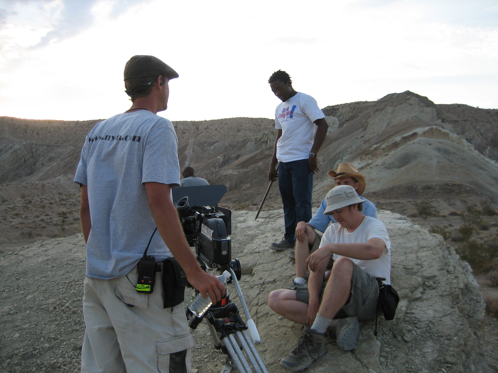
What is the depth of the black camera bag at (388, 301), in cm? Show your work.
Edge pixels: (384, 278), (388, 320)
True size ≈ 29.9 cm
Apparent size = sqrt((388 - 384)^2 + (320 - 278)^2) = 42 px
Focal length ≈ 340 px
Distance = focal length * true size / apparent size = 340 * 29.9 / 42 = 242.0 cm
